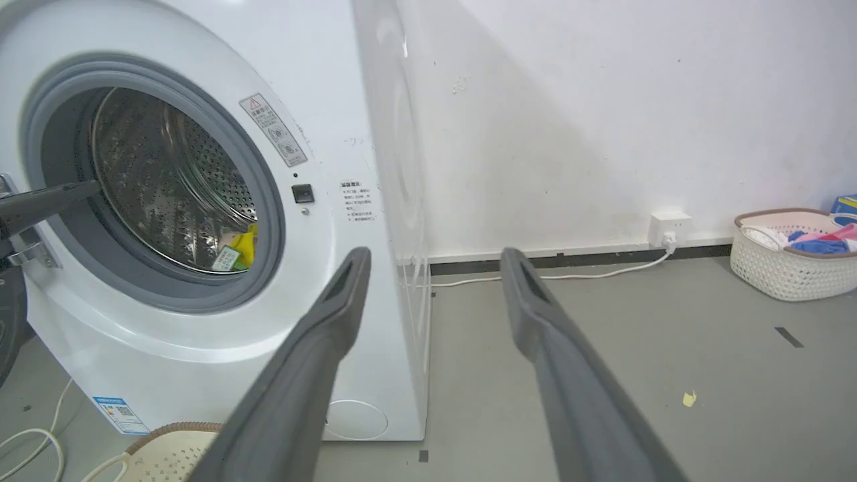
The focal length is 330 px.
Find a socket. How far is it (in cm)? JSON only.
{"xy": [667, 221], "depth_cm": 88.3}
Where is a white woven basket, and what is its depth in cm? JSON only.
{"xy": [793, 275], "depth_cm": 72.7}
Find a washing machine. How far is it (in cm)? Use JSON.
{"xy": [224, 104], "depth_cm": 33.9}
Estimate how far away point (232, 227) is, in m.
0.665
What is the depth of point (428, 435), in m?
0.598
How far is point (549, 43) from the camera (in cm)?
73.7
